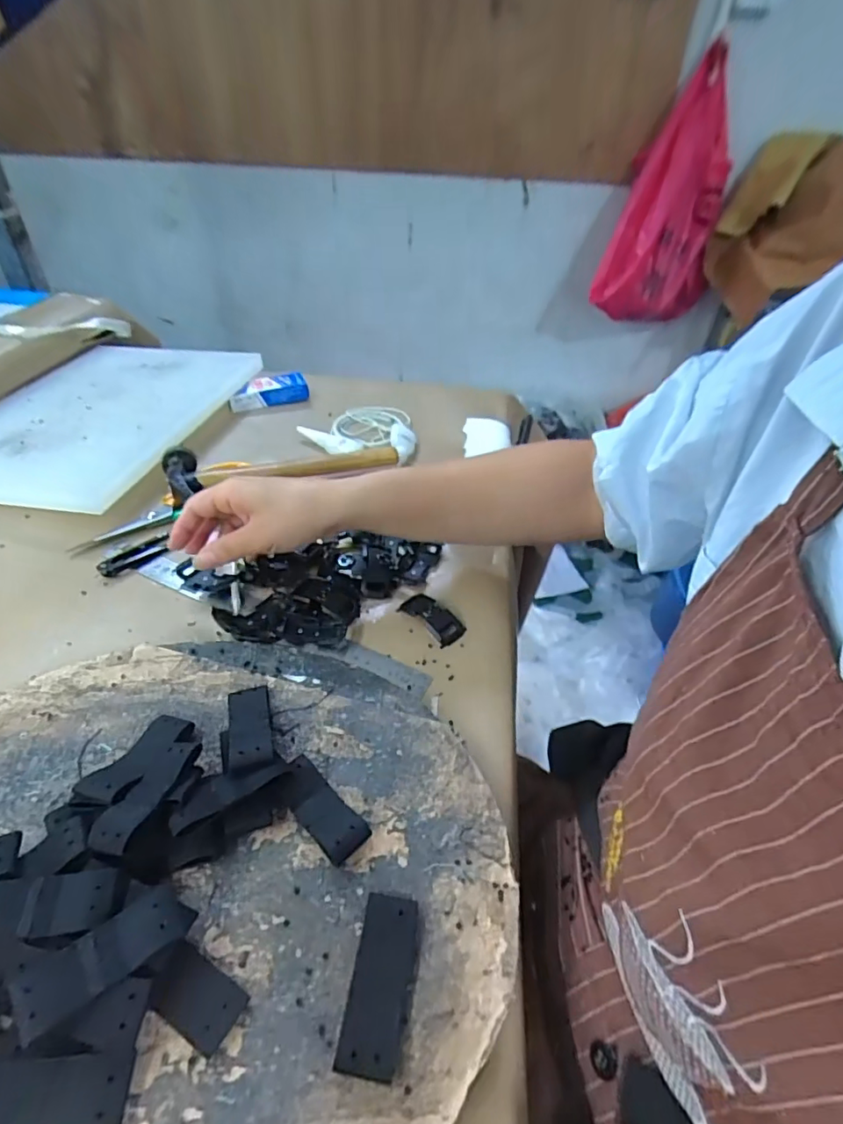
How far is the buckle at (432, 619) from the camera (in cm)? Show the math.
Edges: (408, 598), (459, 639)
True size ≈ 5.3 cm
Apparent size = √((459 - 408)² + (639 - 598)²) = 65 px
Focal length ≈ 540 px
Distance = focal length × true size / apparent size = 540 × 5.3 / 65 = 44.0 cm
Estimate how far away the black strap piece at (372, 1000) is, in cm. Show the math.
Edges: (399, 896), (363, 1079)
True size ≈ 8.6 cm
Apparent size = √((399 - 363)² + (1079 - 896)²) = 187 px
Distance = focal length × true size / apparent size = 540 × 8.6 / 187 = 24.8 cm
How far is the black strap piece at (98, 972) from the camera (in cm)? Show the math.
Edges: (12, 1020), (184, 905)
True size ≈ 9.0 cm
Apparent size = √((184 - 12)² + (1020 - 905)²) = 207 px
Distance = focal length × true size / apparent size = 540 × 9.0 / 207 = 23.5 cm
